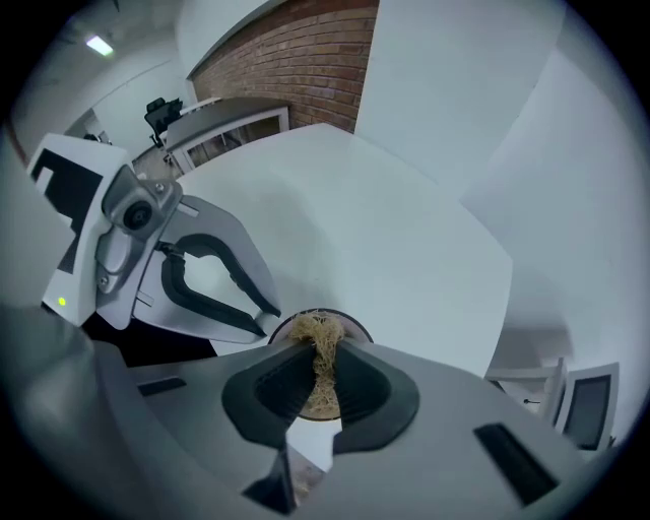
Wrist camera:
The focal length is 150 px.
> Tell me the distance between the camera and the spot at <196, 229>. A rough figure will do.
approx. 0.09 metres
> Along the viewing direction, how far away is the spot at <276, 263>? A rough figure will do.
approx. 0.22 metres
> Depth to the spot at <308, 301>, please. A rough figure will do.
approx. 0.20 metres
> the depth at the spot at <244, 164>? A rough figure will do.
approx. 0.33 metres
